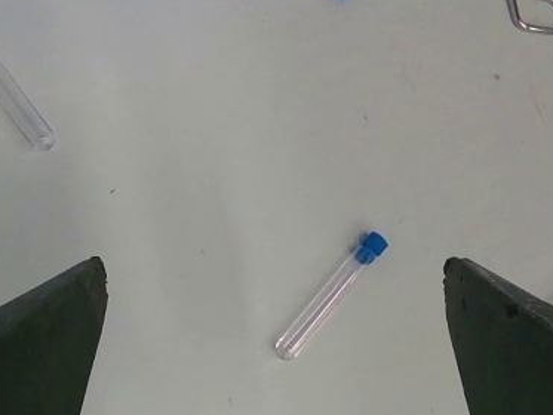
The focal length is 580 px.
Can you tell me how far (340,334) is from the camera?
1.059 ft

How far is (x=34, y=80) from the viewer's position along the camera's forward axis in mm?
293

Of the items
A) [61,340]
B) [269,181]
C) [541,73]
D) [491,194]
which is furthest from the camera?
[541,73]

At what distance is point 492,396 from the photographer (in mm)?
115

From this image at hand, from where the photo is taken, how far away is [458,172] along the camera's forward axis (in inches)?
14.22

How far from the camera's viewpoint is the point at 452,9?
378 mm

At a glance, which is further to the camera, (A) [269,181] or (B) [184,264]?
(A) [269,181]

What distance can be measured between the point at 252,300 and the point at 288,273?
0.025m

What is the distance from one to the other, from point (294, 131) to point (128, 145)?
0.093m

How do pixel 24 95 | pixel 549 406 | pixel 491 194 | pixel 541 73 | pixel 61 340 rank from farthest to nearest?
pixel 541 73 → pixel 491 194 → pixel 24 95 → pixel 61 340 → pixel 549 406

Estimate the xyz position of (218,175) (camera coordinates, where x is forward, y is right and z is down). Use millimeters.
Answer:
(315, -31, -17)

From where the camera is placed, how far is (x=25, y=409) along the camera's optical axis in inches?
4.07

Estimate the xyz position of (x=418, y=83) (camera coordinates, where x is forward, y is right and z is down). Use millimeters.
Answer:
(362, 89, -78)

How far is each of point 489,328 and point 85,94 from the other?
0.247 m

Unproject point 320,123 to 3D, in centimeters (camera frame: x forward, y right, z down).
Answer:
(33.8, 2.6, -4.9)

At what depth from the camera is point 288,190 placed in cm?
32.6

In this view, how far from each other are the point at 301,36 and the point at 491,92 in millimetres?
134

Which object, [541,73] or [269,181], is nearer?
[269,181]

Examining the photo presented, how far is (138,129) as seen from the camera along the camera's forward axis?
305 millimetres

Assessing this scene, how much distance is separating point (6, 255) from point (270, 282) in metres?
0.133

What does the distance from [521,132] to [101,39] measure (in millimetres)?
268

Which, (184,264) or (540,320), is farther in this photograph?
(184,264)

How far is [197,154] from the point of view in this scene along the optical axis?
0.313 m
